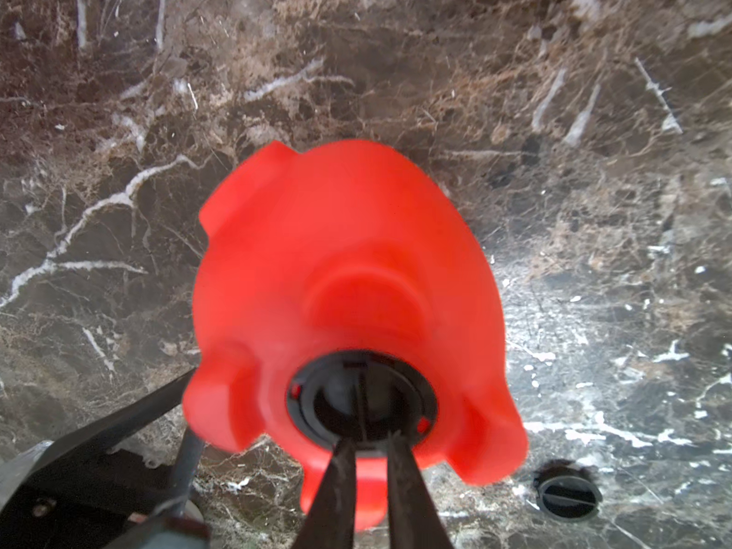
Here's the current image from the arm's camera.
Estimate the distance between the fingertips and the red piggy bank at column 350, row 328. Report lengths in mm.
42 mm

